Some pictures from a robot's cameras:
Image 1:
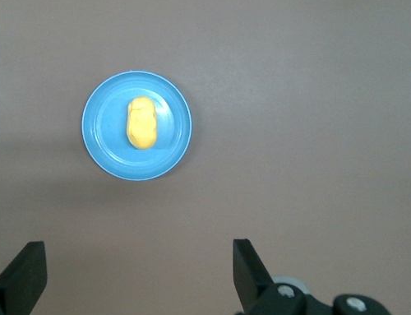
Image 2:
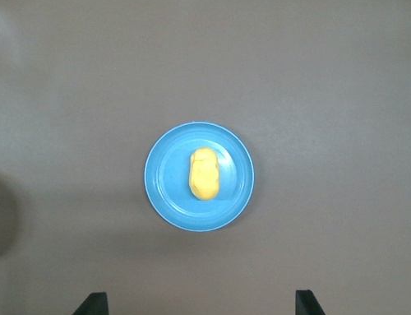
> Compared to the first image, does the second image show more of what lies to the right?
No.
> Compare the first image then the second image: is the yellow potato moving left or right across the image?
Right.
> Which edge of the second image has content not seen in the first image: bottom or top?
Top.
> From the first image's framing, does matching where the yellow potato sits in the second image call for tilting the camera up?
Yes.
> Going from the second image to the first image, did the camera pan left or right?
Right.
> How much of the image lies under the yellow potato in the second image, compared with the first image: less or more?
Less.
